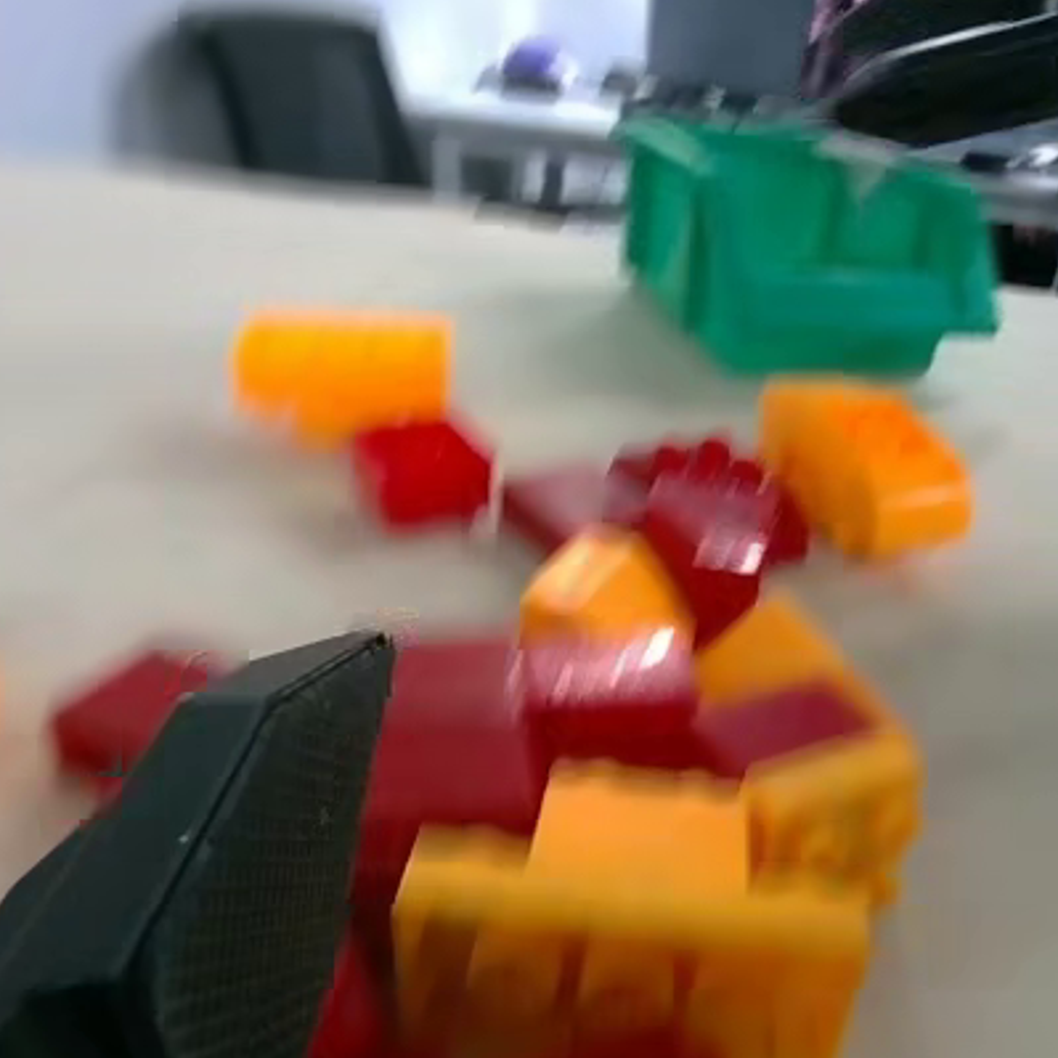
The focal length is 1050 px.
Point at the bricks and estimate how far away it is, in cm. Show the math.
Location: (621, 847)
Edges: (538, 817), (749, 838)
Size in pixels = √((749 - 538)² + (838 - 817)²) = 212 px
Actual size ≈ 3.2 cm
Distance = focal length · actual size / size in pixels = 1050 · 3.2 / 212 = 15.8 cm
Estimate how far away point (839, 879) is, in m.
0.179
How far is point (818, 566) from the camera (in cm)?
32.0
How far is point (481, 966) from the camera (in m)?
0.141
